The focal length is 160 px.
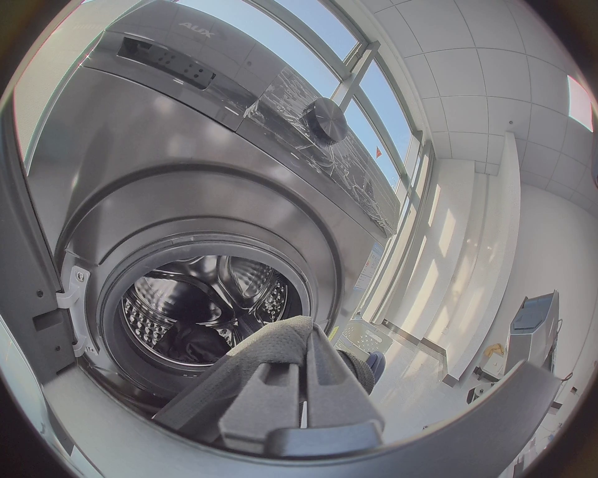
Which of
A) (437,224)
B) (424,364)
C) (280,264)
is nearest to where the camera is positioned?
(280,264)

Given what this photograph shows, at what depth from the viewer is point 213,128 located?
0.387 ft

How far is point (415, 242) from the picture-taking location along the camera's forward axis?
2010 millimetres

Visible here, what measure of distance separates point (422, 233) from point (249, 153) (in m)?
2.593

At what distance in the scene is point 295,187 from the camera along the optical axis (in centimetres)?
18.3

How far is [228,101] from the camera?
0.371 feet

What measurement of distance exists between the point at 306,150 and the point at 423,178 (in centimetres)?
260.1

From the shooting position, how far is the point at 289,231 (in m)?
0.207

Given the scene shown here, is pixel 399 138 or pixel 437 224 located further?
pixel 437 224

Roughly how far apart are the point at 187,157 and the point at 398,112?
7.791 ft

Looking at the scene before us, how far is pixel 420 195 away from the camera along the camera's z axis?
1902mm

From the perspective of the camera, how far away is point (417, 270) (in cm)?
193.4

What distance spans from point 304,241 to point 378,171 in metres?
0.195

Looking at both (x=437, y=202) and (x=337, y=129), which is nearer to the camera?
(x=337, y=129)

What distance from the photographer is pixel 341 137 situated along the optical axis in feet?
0.581

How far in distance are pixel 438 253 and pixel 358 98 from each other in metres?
2.136

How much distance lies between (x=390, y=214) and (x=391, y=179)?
1926mm

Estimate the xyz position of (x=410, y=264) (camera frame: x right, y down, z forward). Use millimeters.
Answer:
(1585, 370, 1995)

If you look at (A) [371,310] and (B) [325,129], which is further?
(A) [371,310]

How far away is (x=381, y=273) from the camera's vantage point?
76.43 inches

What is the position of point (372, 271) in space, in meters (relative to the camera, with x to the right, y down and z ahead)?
(0.169, 0.076, 0.351)

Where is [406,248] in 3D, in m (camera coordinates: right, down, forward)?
(1.415, 0.121, 1.872)

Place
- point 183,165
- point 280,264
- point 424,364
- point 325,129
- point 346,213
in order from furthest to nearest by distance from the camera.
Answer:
point 424,364, point 346,213, point 280,264, point 325,129, point 183,165
